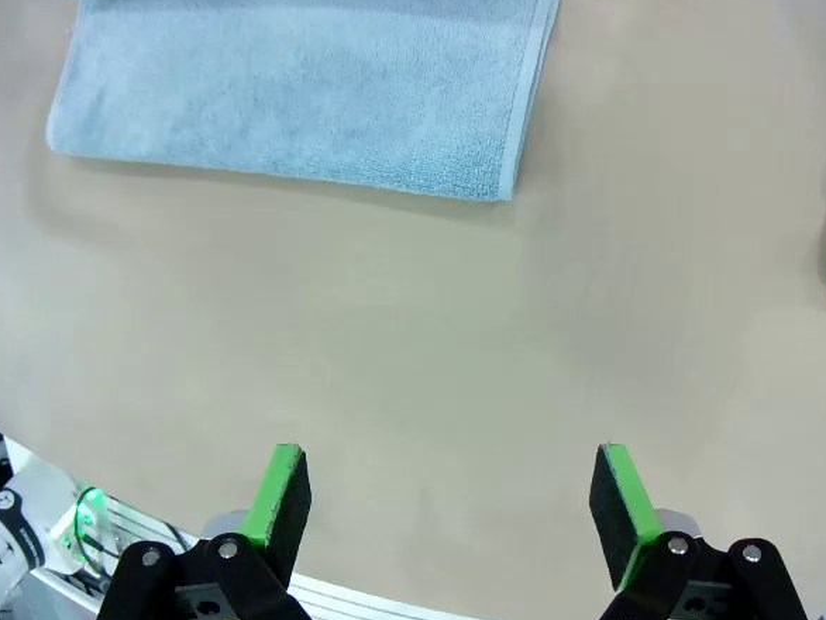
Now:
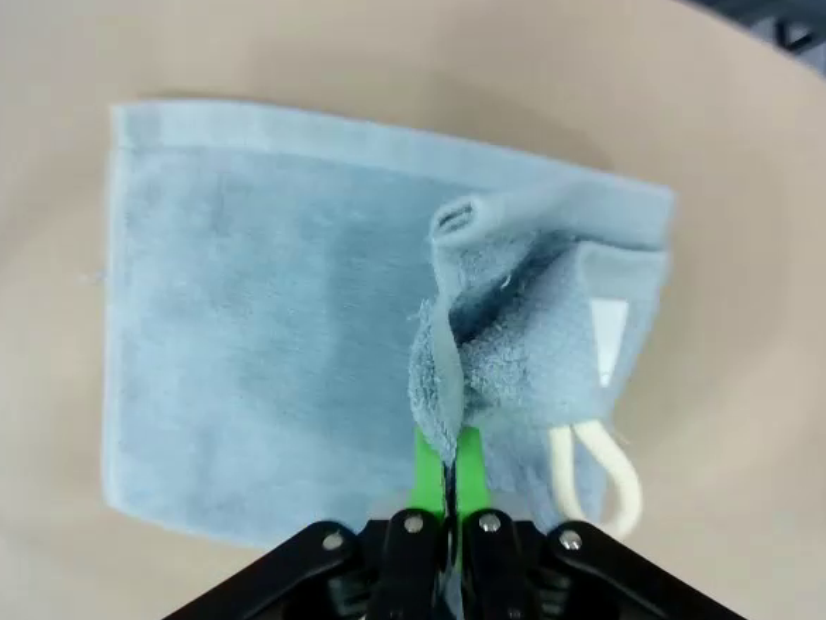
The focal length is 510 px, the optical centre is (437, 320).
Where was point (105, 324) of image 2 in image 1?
[173, 41]
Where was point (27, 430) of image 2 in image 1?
[101, 131]
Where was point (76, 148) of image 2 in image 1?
out of view
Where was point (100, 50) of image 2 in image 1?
out of view
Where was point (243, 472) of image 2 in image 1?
[243, 136]
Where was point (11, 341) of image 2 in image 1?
[107, 67]
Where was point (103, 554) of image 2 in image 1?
[130, 234]
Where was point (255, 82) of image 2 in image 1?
out of view
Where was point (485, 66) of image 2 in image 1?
out of view
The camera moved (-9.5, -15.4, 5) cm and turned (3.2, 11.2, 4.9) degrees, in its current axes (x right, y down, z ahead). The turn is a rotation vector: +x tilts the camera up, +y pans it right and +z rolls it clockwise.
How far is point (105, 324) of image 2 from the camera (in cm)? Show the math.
Match in image 1: (173, 41)
Lens distortion: too large to triangulate
Depth ≈ 18.9 cm
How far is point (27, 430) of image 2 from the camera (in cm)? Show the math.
Match in image 1: (101, 131)
Lens distortion: too large to triangulate
Depth ≈ 19.8 cm
